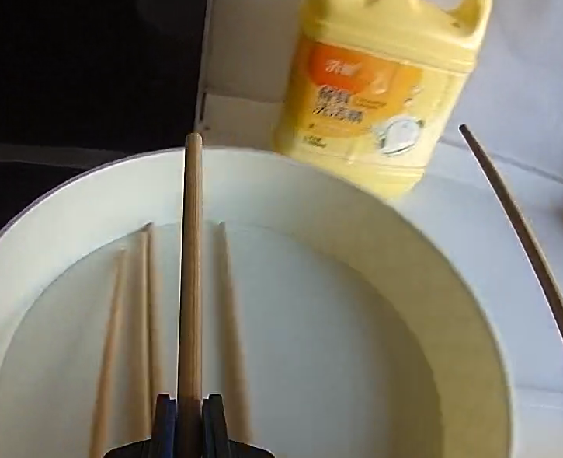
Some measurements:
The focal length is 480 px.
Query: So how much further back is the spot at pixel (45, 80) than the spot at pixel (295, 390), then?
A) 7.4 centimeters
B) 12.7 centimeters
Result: A)
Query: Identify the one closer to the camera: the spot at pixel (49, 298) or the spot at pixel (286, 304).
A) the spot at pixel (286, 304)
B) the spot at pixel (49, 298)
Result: B)
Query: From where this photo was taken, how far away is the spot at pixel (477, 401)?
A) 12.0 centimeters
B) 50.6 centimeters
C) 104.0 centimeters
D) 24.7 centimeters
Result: D)
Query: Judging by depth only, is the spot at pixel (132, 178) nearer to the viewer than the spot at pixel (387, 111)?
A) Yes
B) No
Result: A)
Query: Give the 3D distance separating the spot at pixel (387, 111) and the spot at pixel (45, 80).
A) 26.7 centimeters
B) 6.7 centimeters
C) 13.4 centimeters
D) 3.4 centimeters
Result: A)
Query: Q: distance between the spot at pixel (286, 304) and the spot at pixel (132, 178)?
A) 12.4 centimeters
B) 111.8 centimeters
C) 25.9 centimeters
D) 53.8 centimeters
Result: A)
